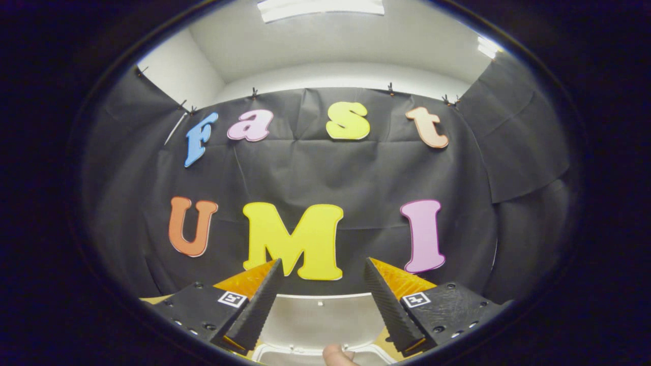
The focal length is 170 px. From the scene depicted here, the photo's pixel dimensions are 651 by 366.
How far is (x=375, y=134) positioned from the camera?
645 millimetres

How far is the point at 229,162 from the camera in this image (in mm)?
588

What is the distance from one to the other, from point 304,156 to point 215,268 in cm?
61.4

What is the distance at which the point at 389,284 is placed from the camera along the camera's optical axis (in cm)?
9.3

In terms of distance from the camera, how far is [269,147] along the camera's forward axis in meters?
0.62

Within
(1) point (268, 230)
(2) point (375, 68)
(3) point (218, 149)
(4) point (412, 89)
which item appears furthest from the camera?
(2) point (375, 68)

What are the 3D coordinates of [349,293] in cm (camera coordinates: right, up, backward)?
(7.2, -39.1, -42.6)

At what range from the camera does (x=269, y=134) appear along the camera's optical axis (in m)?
0.65

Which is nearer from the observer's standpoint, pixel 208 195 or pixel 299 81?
pixel 208 195

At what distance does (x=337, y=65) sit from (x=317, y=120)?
0.93 metres

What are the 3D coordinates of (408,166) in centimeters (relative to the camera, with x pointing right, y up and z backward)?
(31.7, 9.4, -57.6)

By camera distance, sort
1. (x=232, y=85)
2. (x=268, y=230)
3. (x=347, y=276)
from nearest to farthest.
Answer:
(x=347, y=276) < (x=268, y=230) < (x=232, y=85)

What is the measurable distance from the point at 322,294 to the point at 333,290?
40 mm

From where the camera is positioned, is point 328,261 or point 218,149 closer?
point 328,261

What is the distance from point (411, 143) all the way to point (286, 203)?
0.58 m

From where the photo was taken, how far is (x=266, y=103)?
72.6 centimetres

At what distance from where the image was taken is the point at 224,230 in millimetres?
491

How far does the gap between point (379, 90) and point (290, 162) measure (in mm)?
688

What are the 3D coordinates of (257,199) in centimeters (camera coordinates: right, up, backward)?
(-25.0, -4.6, -54.1)

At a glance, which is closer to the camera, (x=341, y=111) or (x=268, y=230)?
(x=268, y=230)

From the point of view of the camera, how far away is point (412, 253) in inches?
17.84

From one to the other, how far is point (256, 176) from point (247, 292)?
0.56 metres

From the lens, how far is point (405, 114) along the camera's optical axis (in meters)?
0.67
